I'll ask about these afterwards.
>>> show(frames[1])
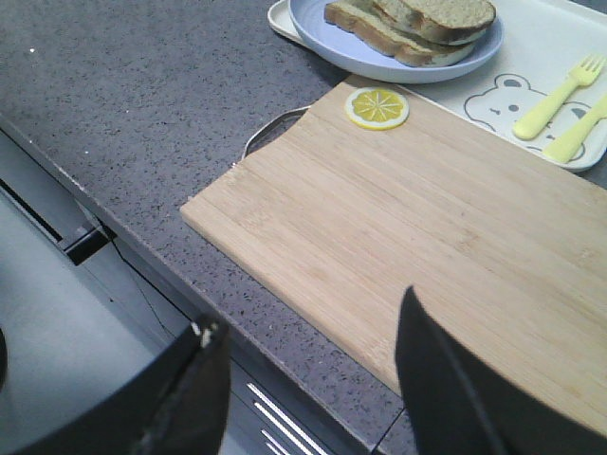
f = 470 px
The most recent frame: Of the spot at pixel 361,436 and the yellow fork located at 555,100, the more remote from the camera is the yellow fork located at 555,100.
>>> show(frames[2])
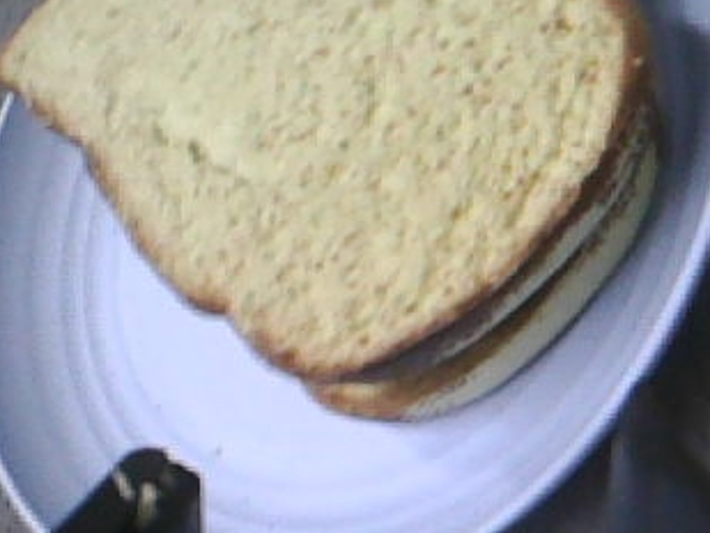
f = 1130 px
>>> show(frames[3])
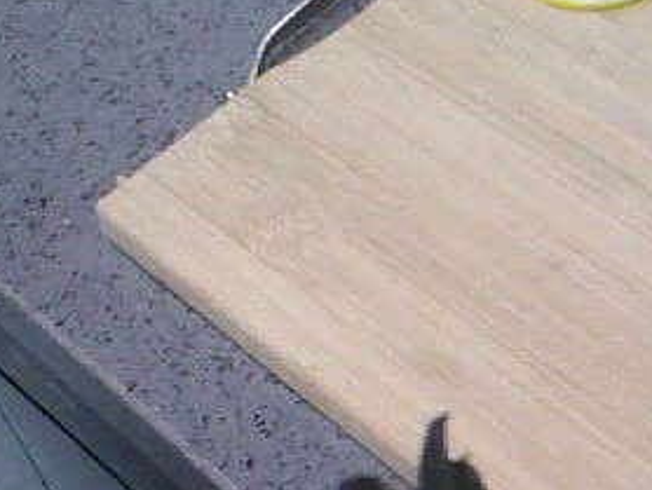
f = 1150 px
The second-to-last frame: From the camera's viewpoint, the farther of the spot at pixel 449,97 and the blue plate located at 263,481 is the blue plate located at 263,481.
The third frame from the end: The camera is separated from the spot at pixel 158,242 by 0.366 metres.
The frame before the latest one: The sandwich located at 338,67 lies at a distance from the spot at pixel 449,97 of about 0.026 metres.
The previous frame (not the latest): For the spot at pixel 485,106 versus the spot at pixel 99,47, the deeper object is the spot at pixel 99,47.
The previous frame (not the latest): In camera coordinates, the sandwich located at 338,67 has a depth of 0.227 metres.
